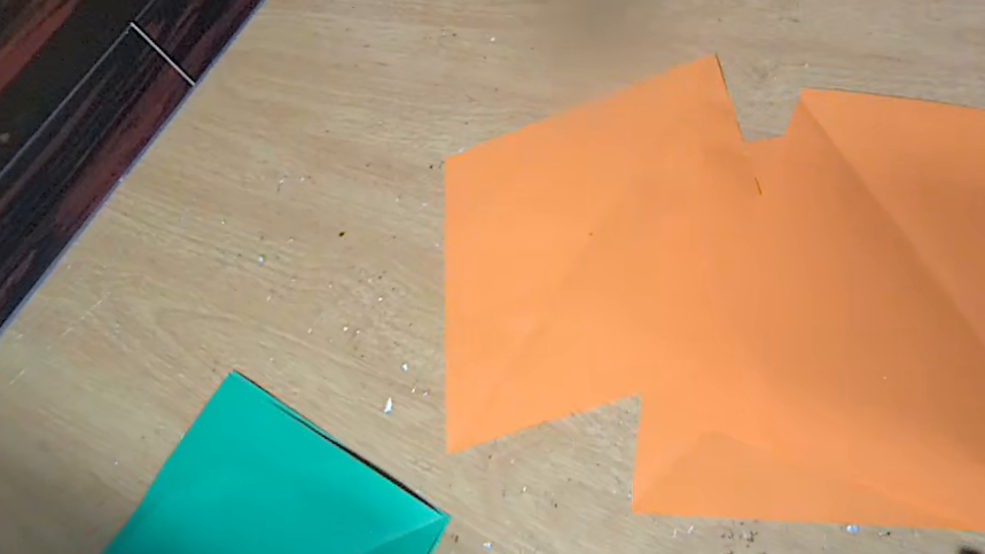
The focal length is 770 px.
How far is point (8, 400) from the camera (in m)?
0.536
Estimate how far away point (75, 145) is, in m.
0.680
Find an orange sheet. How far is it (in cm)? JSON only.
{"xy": [890, 298], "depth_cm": 35.9}
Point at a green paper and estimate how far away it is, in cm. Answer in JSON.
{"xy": [263, 499], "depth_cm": 41.8}
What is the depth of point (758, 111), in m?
0.447
